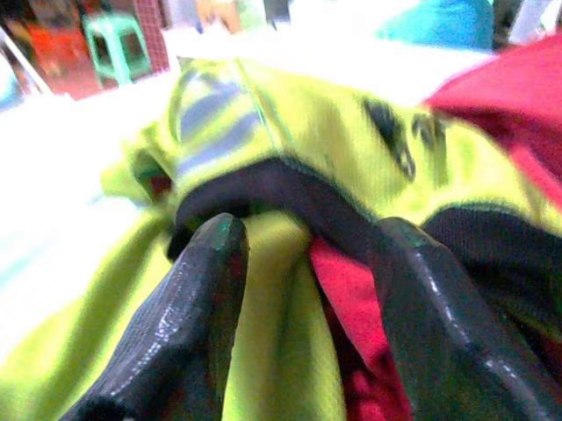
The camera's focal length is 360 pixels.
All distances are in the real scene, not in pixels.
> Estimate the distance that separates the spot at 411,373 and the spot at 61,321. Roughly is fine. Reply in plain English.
A string stretched from the spot at 411,373 to the spot at 61,321 would measure 5 in.
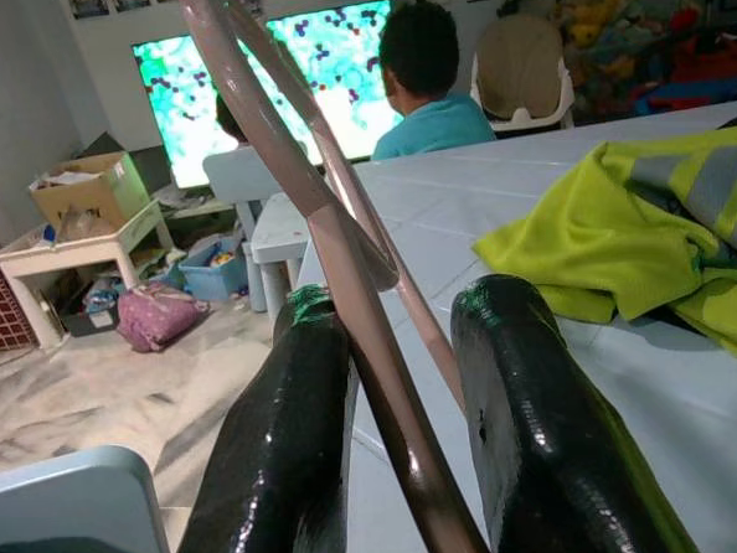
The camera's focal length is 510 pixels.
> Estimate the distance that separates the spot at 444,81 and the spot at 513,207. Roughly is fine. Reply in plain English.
A string stretched from the spot at 444,81 to the spot at 513,207 would measure 26 in.
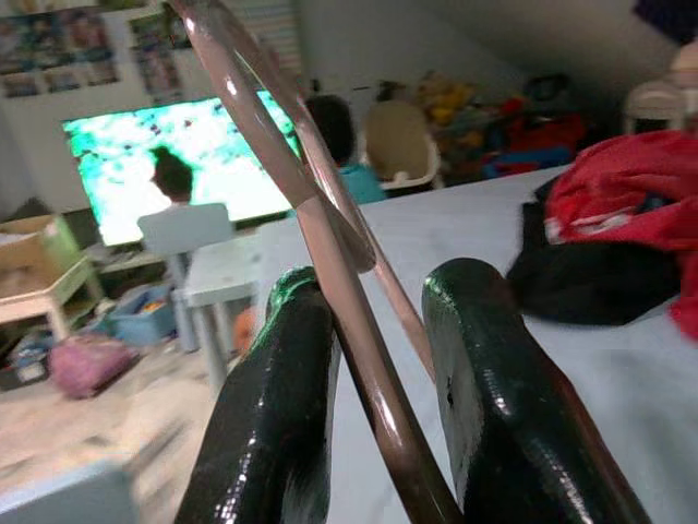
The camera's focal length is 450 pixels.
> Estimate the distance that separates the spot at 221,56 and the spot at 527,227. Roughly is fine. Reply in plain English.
A string stretched from the spot at 221,56 to the spot at 527,227 would measure 23 in.
